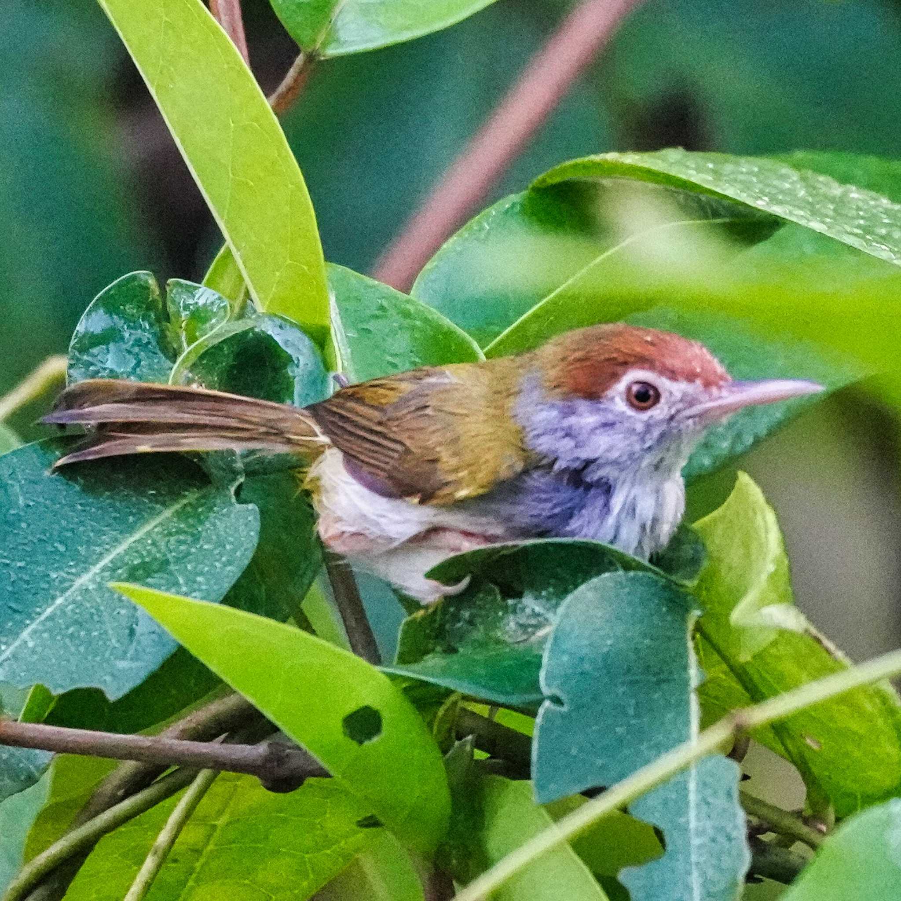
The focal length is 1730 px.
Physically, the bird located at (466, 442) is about 12.3 centimetres in length.
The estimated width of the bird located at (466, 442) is 3.6 centimetres.
